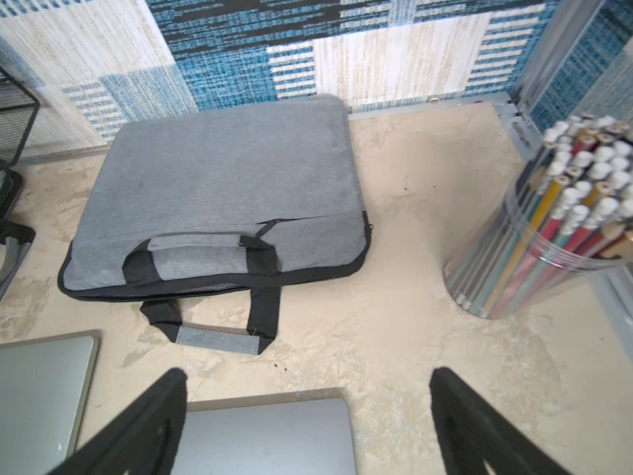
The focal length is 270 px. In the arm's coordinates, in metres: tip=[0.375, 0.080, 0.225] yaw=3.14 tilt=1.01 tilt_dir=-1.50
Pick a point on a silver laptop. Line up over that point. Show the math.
Silver laptop: at (290, 437)
Spot straight below the gripper: (333, 401)
Error right in the image ≈ -0.043 m
Error up in the image ≈ -0.028 m
Image right, in the arm's axes = (cos(yaw), sin(yaw)) = (cos(3.14), sin(3.14)) = (-1.000, 0.002)
Image up, in the arm's axes = (-sin(yaw), cos(yaw)) = (-0.002, -1.000)
Move = error right · image right + error up · image up = -0.043 · (-1.000, 0.002) + (-0.028) · (-0.002, -1.000) = (0.043, 0.028) m
New position = tip + move = (0.375, 0.080) + (0.043, 0.028) = (0.418, 0.108) m
Distance to move = √(0.043² + 0.028²) = 0.051 m
Already lined up (within 0.02 m)? 0.051 ≥ 0.02, so no
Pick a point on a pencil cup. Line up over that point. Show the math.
Pencil cup: at (515, 261)
Spot straight below the gripper: (333, 401)
Error right in the image ≈ 0.150 m
Error up in the image ≈ 0.087 m
Image right, in the arm's axes = (cos(yaw), sin(yaw)) = (cos(3.14), sin(3.14)) = (-1.000, 0.002)
Image up, in the arm's axes = (-sin(yaw), cos(yaw)) = (-0.002, -1.000)
Move = error right · image right + error up · image up = 0.150 · (-1.000, 0.002) + 0.087 · (-0.002, -1.000) = (-0.150, -0.087) m
New position = tip + move = (0.375, 0.080) + (-0.150, -0.087) = (0.225, -0.007) m
Distance to move = √((-0.150)² + (-0.087)²) = 0.173 m
Already lined up (within 0.02 m)? 0.173 ≥ 0.02, so no
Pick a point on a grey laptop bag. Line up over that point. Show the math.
Grey laptop bag: at (224, 205)
Spot straight below the gripper: (333, 401)
Error right in the image ≈ -0.139 m
Error up in the image ≈ 0.219 m
Image right, in the arm's axes = (cos(yaw), sin(yaw)) = (cos(3.14), sin(3.14)) = (-1.000, 0.002)
Image up, in the arm's axes = (-sin(yaw), cos(yaw)) = (-0.002, -1.000)
Move = error right · image right + error up · image up = -0.139 · (-1.000, 0.002) + 0.219 · (-0.002, -1.000) = (0.139, -0.219) m
New position = tip + move = (0.375, 0.080) + (0.139, -0.219) = (0.514, -0.139) m
Distance to move = √(0.139² + (-0.219)²) = 0.259 m
Already lined up (within 0.02 m)? 0.259 ≥ 0.02, so no
